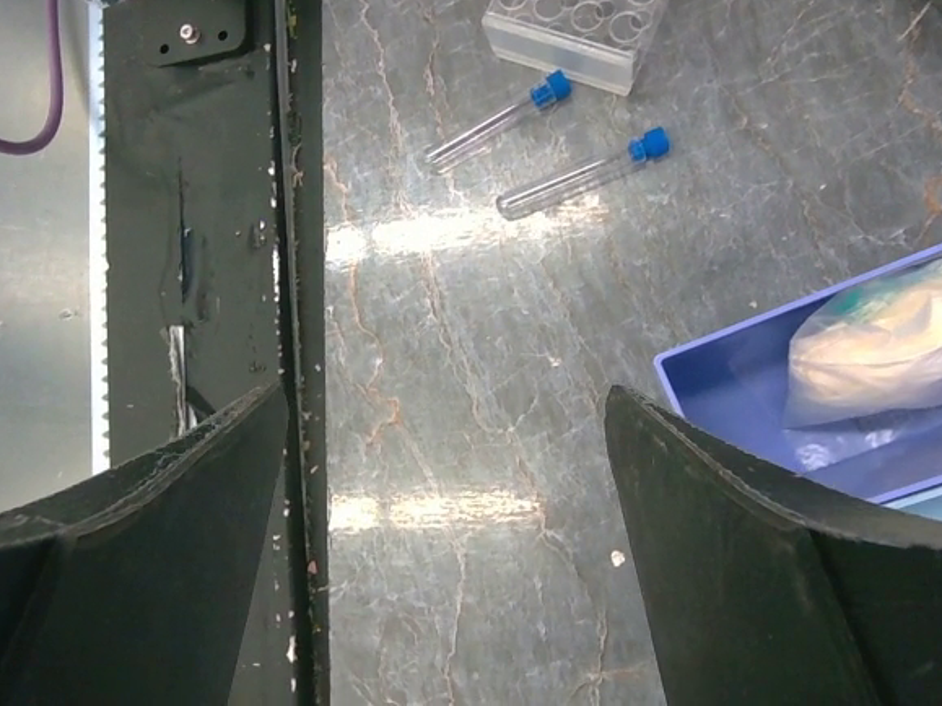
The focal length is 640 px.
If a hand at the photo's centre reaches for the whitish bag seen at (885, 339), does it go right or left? right
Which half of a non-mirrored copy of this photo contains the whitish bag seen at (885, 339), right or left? right
